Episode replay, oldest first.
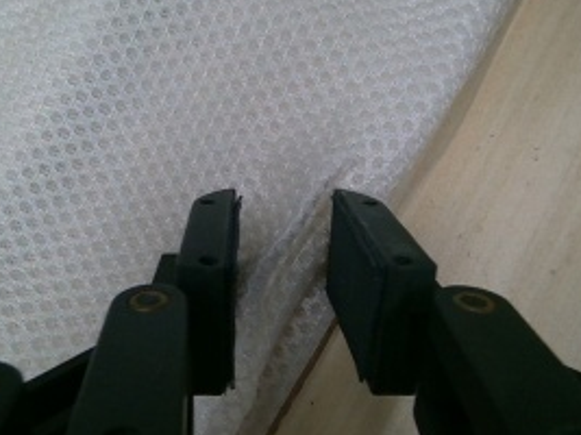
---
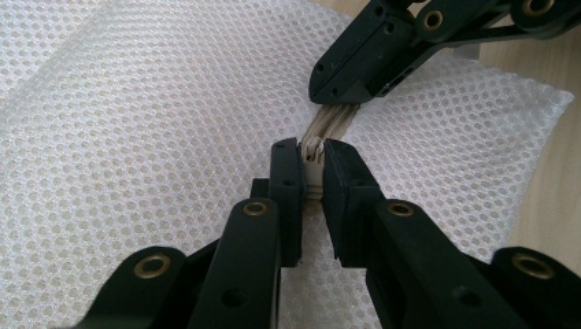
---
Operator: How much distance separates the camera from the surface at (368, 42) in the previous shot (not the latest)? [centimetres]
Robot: Its depth is about 12.0 cm.
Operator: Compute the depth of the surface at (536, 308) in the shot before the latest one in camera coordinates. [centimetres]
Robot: About 11.2 cm from the camera.
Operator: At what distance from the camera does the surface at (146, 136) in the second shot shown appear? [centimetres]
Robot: The depth is 11.7 cm.
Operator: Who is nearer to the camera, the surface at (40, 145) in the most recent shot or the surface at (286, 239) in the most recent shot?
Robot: The surface at (286, 239) in the most recent shot, it seems.
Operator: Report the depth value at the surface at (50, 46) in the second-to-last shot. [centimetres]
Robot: It's roughly 12.3 cm from the lens.
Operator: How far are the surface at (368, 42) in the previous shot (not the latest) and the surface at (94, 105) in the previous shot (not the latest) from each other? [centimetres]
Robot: The distance is about 7.2 cm.
